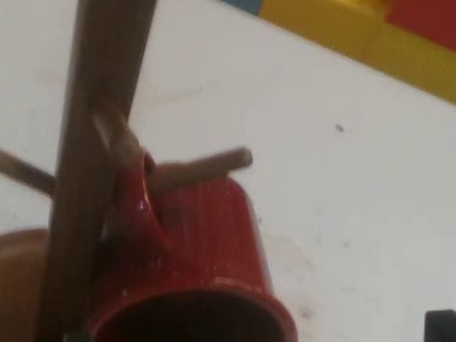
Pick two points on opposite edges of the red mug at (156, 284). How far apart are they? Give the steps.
Physical span: about 8.2 cm
Endpoints: (94, 284), (270, 284)
Span in the image = 270 - 94 = 176 px
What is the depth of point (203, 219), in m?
0.36
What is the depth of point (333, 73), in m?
0.67
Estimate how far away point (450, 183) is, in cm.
59.9
